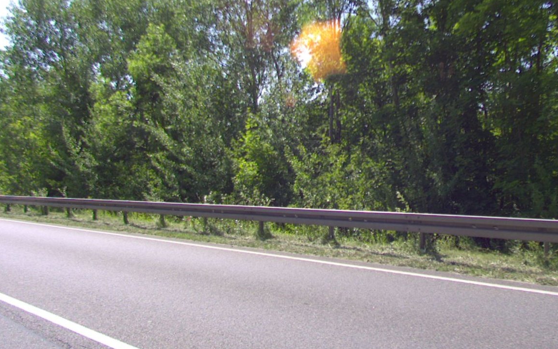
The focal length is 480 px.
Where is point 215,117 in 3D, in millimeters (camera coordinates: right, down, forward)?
(-2381, -2097, 18635)

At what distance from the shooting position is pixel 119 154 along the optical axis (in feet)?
71.9

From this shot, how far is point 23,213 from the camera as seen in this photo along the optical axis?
20548 mm

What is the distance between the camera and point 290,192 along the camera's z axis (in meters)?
14.6

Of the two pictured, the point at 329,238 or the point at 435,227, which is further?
the point at 329,238

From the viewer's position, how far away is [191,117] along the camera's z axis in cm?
1989

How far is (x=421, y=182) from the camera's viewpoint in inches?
447

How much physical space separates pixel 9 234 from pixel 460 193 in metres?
12.4

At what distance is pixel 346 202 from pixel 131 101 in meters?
12.8

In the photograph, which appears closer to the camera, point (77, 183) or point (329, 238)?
point (329, 238)

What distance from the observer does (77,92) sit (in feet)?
89.5

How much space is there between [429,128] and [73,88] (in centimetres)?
2123

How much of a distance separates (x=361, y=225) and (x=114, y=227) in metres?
8.82

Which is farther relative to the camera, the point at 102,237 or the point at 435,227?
the point at 102,237

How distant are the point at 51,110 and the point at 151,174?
12682 millimetres

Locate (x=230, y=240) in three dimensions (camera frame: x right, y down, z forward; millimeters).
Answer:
(-1045, 1423, 10791)

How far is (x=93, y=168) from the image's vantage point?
2258 centimetres

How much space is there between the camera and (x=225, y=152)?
19.4 metres

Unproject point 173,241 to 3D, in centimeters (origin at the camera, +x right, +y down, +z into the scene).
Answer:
(-241, 152, 1146)

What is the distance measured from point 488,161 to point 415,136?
2157mm

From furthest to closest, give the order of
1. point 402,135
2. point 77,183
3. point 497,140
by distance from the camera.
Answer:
point 77,183
point 402,135
point 497,140

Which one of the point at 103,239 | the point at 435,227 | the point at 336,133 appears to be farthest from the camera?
the point at 336,133

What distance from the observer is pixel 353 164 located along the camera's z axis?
43.4ft
